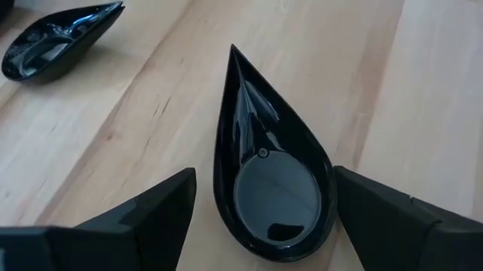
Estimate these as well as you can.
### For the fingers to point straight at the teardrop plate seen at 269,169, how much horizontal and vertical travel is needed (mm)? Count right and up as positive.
2, 3

